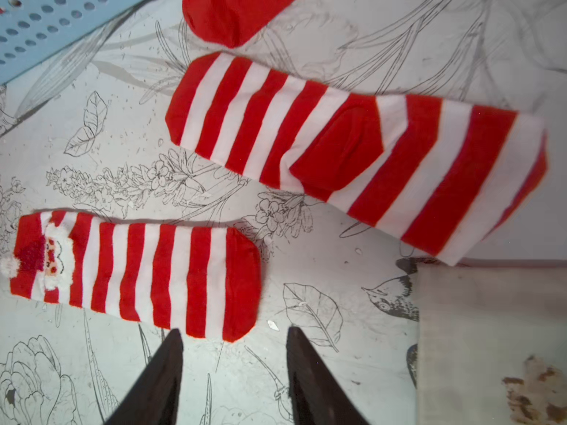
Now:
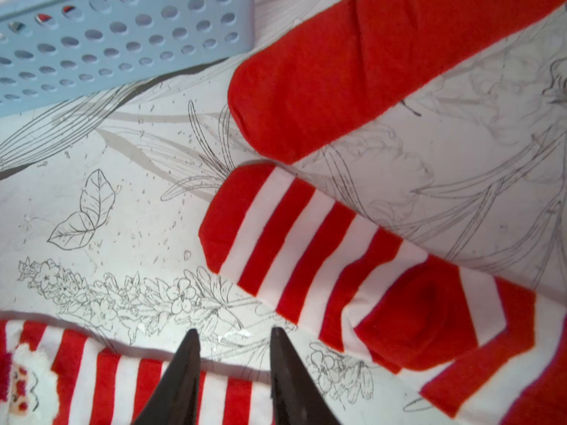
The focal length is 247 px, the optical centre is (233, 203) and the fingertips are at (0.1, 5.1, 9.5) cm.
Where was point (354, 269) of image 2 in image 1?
[289, 121]
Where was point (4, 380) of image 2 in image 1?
[41, 256]
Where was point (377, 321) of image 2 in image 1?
[306, 158]
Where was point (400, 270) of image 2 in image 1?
[328, 113]
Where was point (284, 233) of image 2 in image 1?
[228, 102]
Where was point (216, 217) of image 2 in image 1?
[175, 102]
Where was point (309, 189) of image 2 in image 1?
[247, 63]
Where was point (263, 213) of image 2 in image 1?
[210, 91]
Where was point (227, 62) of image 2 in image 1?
out of view
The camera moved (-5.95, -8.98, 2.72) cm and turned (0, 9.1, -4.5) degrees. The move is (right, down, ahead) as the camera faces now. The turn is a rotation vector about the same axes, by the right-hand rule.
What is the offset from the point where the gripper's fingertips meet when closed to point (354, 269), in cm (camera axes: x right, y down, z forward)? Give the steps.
Match in image 1: (289, 121)
Lens distortion: small
Corrected for the turn = (289, 121) rotated by (0, -9.1, 4.5) degrees = (255, 126)
Parallax in y = 126 − 269 = -143 px
Pixels from centre = 126 − 203 = -77 px
Depth = (focal length × move down − pixels from centre × move ahead) / parallax = (247 × (-8.98) − (-77) × 2.72) / (-143) = (-2218.06 − (-209.44)) / (-143) = -2008.62 / (-143) = 14.0 cm
Right of the camera ≈ 6.9 cm
Down from the camera ≈ 3.5 cm
From the fingertips = (right, down, depth) − fingertips = (6.9, 3.5, 14.0) − (0.1, 5.1, 9.5) = (6.8, -1.6, 4.5) cm
Is that point where the fingertips would close? no
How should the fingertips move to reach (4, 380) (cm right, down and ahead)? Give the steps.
Match in image 1: (41, 256)
Lens distortion: small
Corrected for the turn = (41, 256) rotated by (0, -9.1, 4.5) degrees = (-36, 245)
Parallax in y = 245 − 380 = -135 px
Pixels from centre = 245 − 203 = 42 px
Depth = (focal length × move down − pixels from centre × move ahead) / parallax = (247 × (-8.98) − 42 × 2.72) / (-135) = (-2218.06 − 114.24) / (-135) = -2332.3 / (-135) = 17.3 cm
Right of the camera ≈ -16.1 cm
Down from the camera ≈ 11.6 cm
From the fingertips = (right, down, depth) − fingertips = (-16.1, 11.6, 17.3) − (0.1, 5.1, 9.5) = (-16.2, 6.5, 7.8) cm
Is that point where the fingertips would close? no
